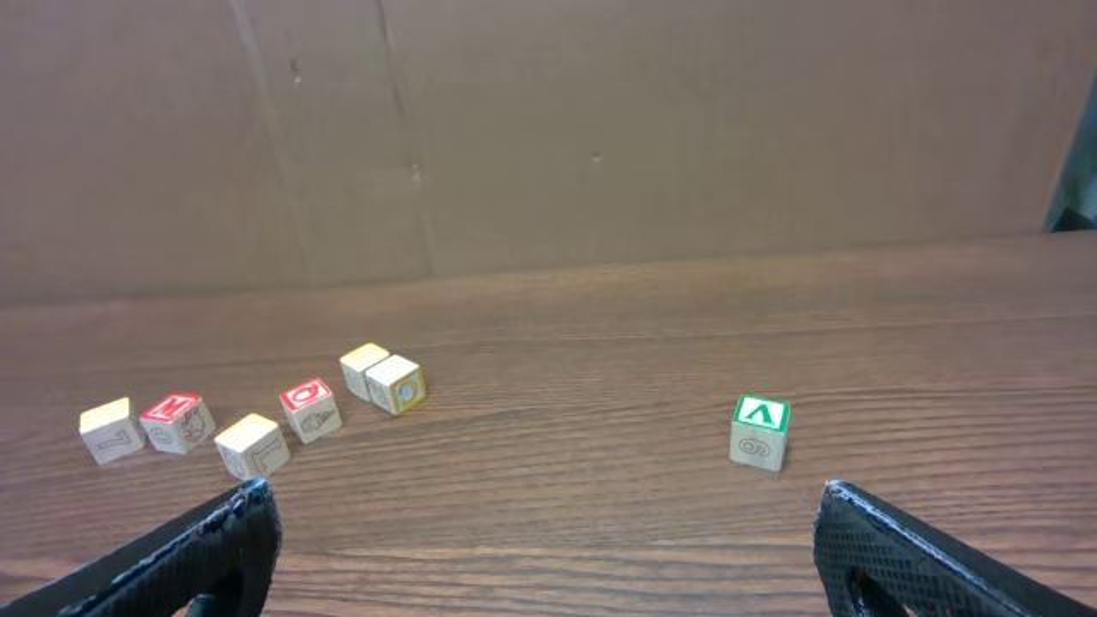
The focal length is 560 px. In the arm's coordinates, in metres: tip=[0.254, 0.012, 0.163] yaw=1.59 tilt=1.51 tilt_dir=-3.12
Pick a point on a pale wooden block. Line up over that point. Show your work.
Pale wooden block: at (112, 436)
Where the gripper would land: below the image
Error right in the image ≈ -0.328 m
Error up in the image ≈ 0.234 m
Image right, in the arm's axes = (cos(yaw), sin(yaw)) = (cos(1.59), sin(1.59)) = (-0.019, 1.000)
Image up, in the arm's axes = (-sin(yaw), cos(yaw)) = (-1.000, -0.019)
Move = error right × image right + error up × image up = -0.328 × (-0.019, 1.000) + 0.234 × (-1.000, -0.019) = (-0.228, -0.332) m
New position = tip + move = (0.254, 0.012) + (-0.228, -0.332) = (0.026, -0.320) m
Distance to move = √((-0.228)² + (-0.332)²) = 0.403 m
Lined up already (within 0.02 m)? 0.403 ≥ 0.02, so no
